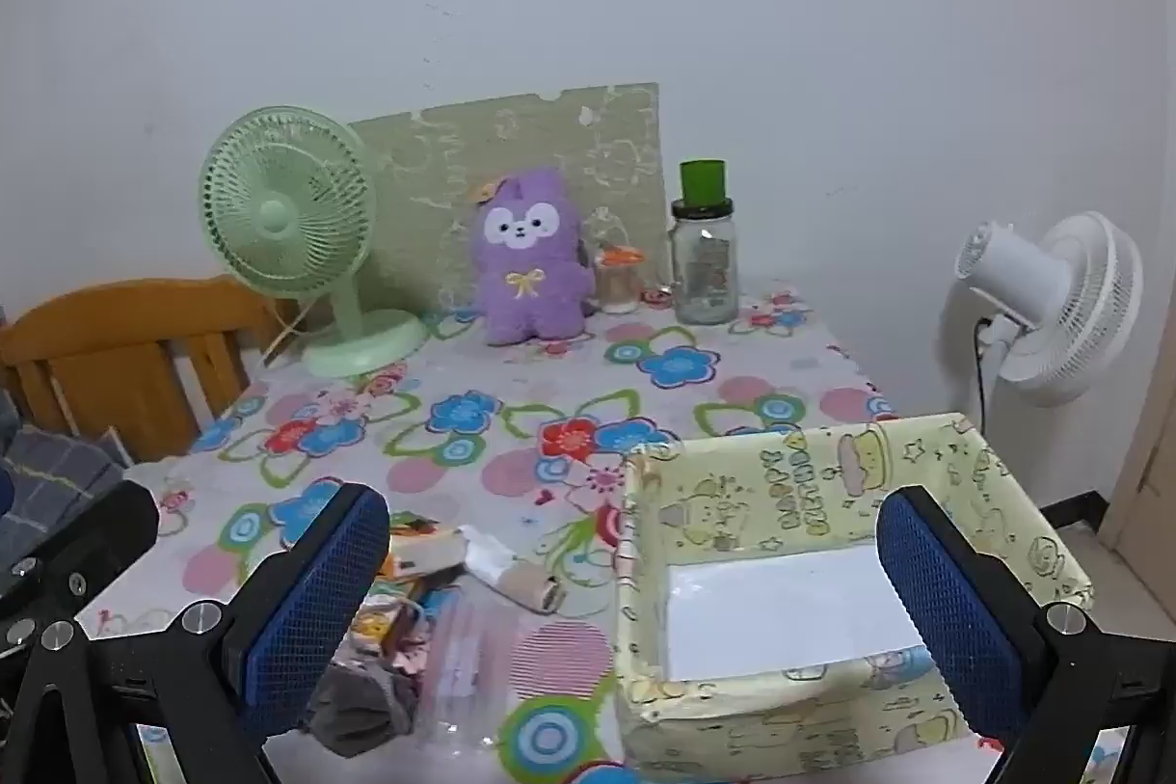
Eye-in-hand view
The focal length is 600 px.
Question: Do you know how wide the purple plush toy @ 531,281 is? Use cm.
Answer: 12.5 cm

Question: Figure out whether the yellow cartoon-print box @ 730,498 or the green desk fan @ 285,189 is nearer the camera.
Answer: the yellow cartoon-print box

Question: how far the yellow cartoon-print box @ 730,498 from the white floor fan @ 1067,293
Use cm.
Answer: 63.5 cm

